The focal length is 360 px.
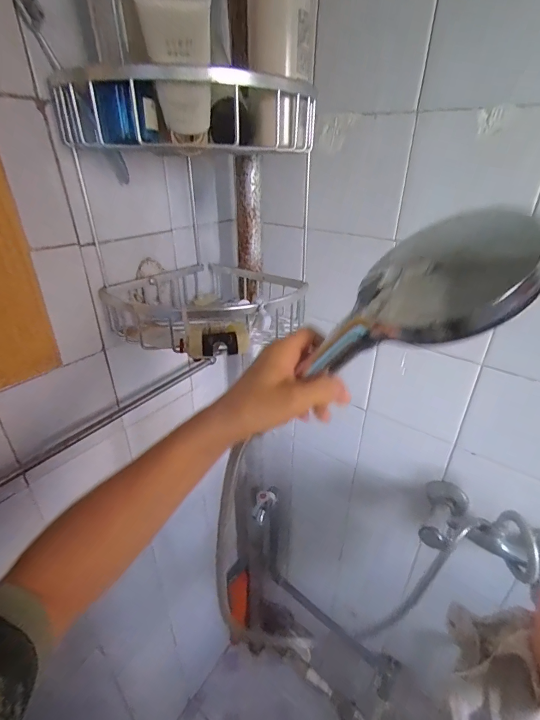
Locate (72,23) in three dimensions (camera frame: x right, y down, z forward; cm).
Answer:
(-21.8, -37.1, 39.8)

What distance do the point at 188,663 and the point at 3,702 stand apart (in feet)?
3.753

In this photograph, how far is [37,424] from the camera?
1.547 feet

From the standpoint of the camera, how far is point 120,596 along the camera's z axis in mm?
766

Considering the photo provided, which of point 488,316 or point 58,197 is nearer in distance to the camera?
point 488,316

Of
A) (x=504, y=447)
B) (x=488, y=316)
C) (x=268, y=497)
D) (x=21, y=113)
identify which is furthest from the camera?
(x=268, y=497)

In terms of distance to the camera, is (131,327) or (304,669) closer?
(131,327)

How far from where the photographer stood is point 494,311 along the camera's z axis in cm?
22.3

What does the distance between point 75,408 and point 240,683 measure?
1.130m

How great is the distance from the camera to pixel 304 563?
91.6 centimetres

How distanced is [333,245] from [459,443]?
1.198ft

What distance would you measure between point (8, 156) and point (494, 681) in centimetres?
76.9

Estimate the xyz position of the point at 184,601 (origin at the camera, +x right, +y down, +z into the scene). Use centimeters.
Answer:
(-26.9, 76.3, 113.9)

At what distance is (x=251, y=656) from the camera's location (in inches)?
45.42

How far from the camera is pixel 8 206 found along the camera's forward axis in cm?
37.5

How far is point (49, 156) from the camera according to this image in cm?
40.4

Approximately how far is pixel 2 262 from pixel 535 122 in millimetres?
562

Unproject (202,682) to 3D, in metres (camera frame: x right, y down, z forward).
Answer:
(-0.208, 0.998, 1.116)

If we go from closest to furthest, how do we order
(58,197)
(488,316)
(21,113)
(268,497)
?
1. (488,316)
2. (21,113)
3. (58,197)
4. (268,497)

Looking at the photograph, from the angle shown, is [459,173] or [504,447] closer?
[459,173]

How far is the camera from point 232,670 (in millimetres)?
1132

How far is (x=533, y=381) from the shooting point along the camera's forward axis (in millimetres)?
477

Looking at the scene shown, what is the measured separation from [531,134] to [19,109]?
537 mm
